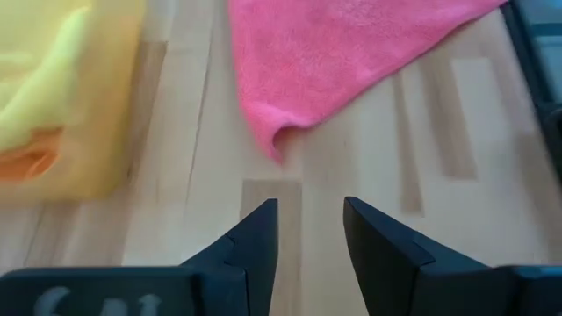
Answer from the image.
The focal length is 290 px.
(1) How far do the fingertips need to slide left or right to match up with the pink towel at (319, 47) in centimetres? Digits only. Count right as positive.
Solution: 2.2
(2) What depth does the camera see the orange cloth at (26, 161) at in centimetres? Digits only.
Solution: 17.3
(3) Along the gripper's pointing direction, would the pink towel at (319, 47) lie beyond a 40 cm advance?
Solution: no
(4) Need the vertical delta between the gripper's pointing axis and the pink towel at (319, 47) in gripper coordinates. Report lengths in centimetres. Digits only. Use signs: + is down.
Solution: -6.4
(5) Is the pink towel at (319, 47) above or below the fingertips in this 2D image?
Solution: above
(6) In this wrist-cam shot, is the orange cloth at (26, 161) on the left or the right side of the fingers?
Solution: left
